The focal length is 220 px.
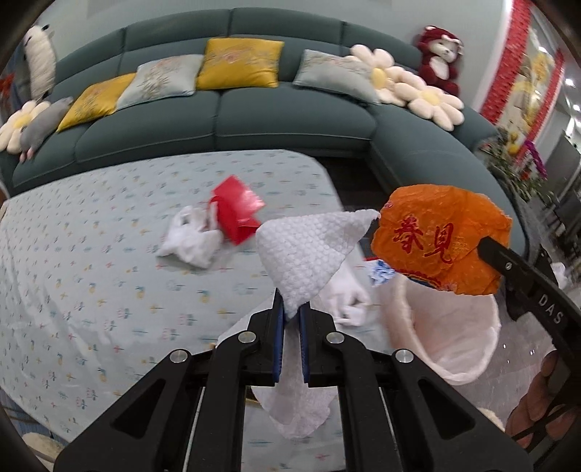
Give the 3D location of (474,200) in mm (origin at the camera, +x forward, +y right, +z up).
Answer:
(136, 149, 29)

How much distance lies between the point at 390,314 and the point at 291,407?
21.7 centimetres

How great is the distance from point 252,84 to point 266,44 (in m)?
0.32

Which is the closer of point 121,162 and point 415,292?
point 415,292

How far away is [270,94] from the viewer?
2.727 ft

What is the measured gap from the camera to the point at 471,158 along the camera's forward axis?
0.83 metres

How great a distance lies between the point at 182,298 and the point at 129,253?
0.411ft

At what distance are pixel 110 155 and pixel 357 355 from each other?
1040mm

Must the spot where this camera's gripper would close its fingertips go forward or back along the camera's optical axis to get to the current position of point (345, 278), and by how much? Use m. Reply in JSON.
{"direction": "forward", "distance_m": 0.158}

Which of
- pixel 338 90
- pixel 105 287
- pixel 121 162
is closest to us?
pixel 105 287

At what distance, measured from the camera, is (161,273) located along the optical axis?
271 millimetres

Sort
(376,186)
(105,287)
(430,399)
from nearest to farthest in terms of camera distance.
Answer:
(430,399)
(105,287)
(376,186)

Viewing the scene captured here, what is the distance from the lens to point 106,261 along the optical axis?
0.26 metres

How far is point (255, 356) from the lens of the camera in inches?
2.69

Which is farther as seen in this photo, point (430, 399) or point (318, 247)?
point (318, 247)

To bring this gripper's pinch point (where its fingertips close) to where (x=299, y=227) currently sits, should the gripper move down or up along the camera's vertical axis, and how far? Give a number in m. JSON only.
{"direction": "up", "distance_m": 0.040}

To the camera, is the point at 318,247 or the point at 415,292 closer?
the point at 318,247

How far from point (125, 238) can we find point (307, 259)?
33.3cm

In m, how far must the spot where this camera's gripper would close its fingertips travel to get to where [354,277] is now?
0.20

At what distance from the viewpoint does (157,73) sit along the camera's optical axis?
28.05 inches

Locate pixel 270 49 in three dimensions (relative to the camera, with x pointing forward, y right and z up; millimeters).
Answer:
(872, -110, 981)

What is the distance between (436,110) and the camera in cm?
100.4

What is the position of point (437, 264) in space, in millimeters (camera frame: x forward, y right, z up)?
(155, 120, -24)

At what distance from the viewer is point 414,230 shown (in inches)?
6.70

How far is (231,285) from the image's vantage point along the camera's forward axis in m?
0.28

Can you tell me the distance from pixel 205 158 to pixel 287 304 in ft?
1.43

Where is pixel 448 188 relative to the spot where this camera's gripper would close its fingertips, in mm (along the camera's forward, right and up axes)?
(21, 132, 75)
